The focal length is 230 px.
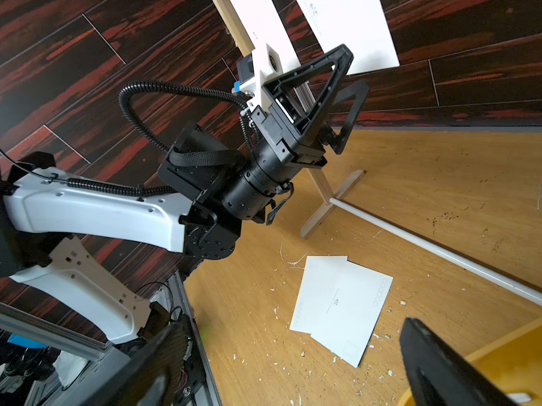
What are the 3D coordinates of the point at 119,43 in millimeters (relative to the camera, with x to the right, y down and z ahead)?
(-382, -380, 620)

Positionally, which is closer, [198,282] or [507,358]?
[507,358]

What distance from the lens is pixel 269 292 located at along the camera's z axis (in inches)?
20.21

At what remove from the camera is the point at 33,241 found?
0.994ft

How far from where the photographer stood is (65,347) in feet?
2.196

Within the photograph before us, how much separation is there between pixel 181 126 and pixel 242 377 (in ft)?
2.088

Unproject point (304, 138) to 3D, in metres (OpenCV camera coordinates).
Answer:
(0.032, -0.057, 0.215)

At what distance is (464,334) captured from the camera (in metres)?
0.277

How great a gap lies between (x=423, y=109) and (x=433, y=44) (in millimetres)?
154

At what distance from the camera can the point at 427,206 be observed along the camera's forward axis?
0.423 metres

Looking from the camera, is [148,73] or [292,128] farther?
[148,73]

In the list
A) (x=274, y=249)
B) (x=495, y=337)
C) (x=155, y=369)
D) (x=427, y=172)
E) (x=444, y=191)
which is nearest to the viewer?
(x=155, y=369)

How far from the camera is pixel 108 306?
0.375 meters

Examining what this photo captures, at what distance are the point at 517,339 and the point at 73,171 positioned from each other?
2.902 feet

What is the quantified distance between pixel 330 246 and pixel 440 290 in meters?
0.213

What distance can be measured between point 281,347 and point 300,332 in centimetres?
4.3

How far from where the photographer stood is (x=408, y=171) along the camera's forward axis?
0.509 metres

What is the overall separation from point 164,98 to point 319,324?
682mm

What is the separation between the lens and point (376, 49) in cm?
20.0

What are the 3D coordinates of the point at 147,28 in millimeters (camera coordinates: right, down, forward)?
(-322, -429, 638)

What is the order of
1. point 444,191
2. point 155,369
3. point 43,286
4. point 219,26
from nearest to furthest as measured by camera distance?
point 155,369
point 43,286
point 444,191
point 219,26

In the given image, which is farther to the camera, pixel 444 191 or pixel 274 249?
pixel 274 249

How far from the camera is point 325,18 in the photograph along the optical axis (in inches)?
8.81
